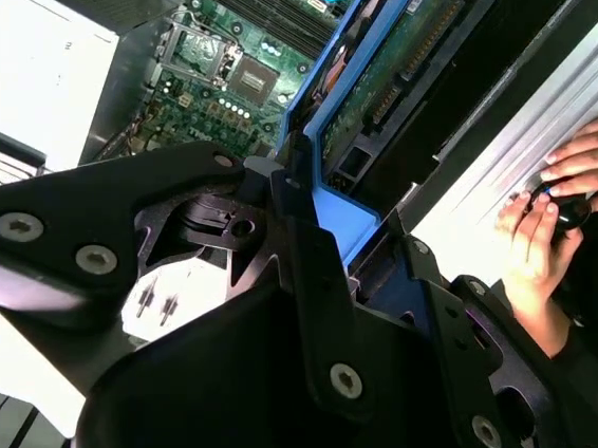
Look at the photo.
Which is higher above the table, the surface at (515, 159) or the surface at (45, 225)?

the surface at (45, 225)

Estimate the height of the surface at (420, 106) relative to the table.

33 centimetres

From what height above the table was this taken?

45 centimetres

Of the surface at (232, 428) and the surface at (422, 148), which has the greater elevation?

the surface at (232, 428)

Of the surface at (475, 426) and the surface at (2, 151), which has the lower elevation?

the surface at (2, 151)

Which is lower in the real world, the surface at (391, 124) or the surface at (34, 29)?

the surface at (34, 29)

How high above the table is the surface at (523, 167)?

0 centimetres

